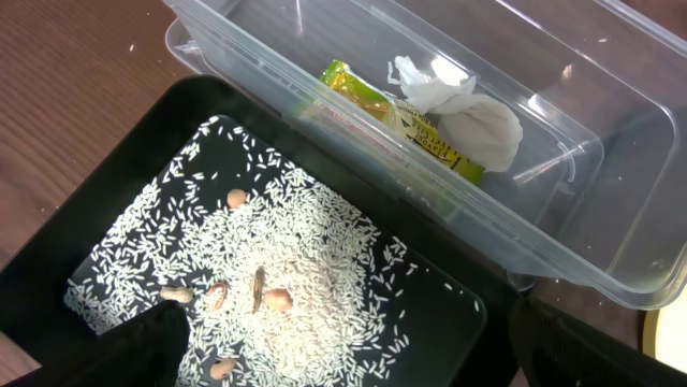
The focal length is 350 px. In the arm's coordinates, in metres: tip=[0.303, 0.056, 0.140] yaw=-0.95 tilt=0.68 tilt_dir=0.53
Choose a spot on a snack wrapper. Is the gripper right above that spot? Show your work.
Snack wrapper: at (365, 97)
Going straight down, the gripper lands at: (327, 292)
Error right in the picture ≈ 0.023 m
Error up in the picture ≈ 0.134 m
Picture right, in the arm's axes = (cos(yaw), sin(yaw)) = (cos(-0.95), sin(-0.95)) = (0.582, -0.813)
Picture up, in the arm's axes = (-sin(yaw), cos(yaw)) = (0.813, 0.582)
Move = error right × picture right + error up × picture up = 0.023 × (0.582, -0.813) + 0.134 × (0.813, 0.582) = (0.122, 0.059) m
Goal = tip + move = (0.303, 0.056) + (0.122, 0.059) = (0.425, 0.115) m
Distance to move = √(0.122² + 0.059²) = 0.136 m
Lined up (within 0.02 m)? 0.136 ≥ 0.02, so no
